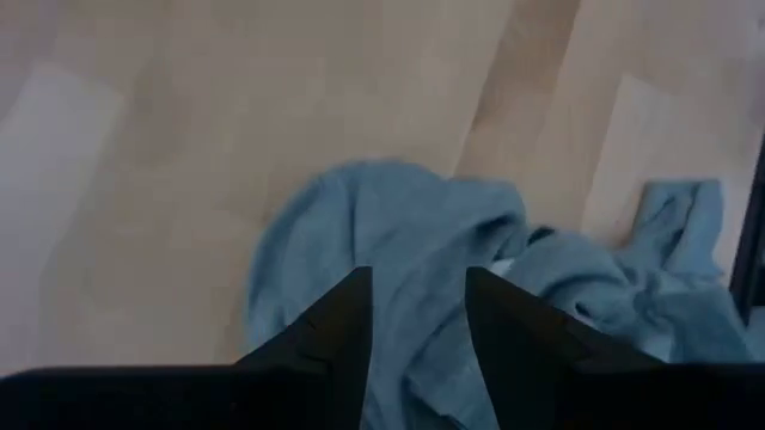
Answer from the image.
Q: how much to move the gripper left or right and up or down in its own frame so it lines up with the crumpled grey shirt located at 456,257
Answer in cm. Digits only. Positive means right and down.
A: (2.3, 2.5)
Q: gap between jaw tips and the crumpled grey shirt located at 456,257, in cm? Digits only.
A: 8.0
